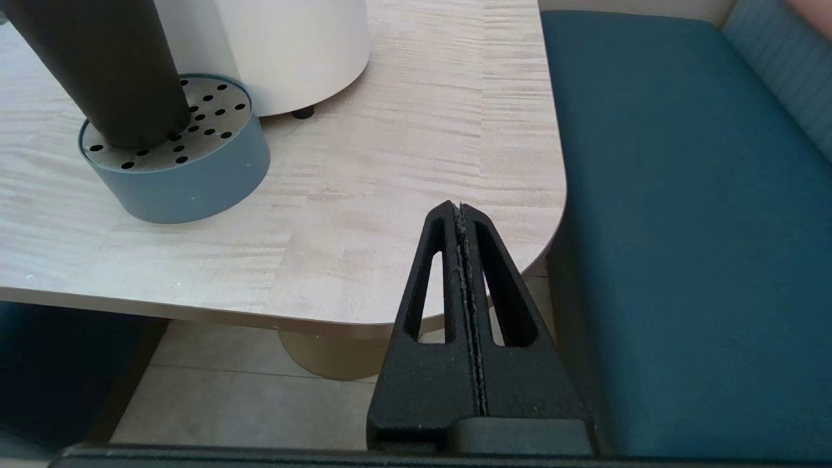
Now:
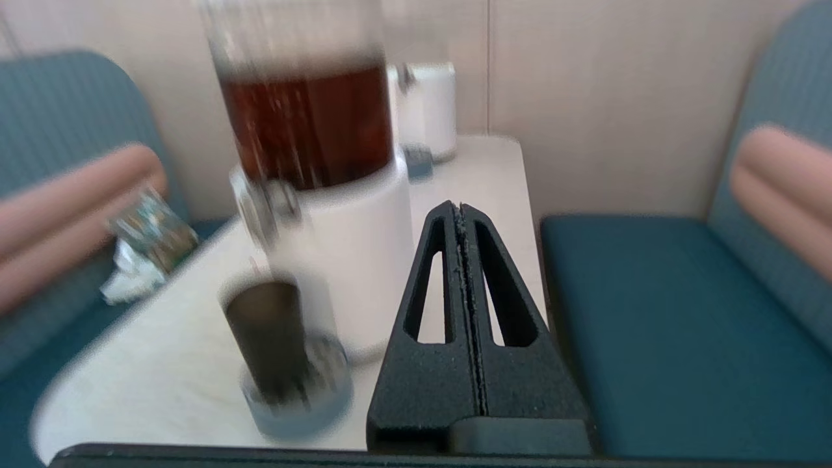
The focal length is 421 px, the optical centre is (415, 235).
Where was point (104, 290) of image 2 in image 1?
out of view
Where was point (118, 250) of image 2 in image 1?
out of view
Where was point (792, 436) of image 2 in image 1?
[777, 248]
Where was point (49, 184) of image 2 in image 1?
out of view
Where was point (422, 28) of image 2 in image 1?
out of view
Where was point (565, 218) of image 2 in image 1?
[559, 15]
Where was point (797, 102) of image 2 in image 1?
out of view
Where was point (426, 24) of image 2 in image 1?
out of view
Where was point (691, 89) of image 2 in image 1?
out of view
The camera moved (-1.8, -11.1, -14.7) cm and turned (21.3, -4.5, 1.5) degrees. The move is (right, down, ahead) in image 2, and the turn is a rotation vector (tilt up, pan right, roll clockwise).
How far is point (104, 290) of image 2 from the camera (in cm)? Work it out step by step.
Match in image 1: out of view, so can't triangulate
Depth ≈ 130.7 cm
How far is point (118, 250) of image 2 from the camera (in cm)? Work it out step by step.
Match in image 1: out of view, so can't triangulate
Depth ≈ 131.4 cm
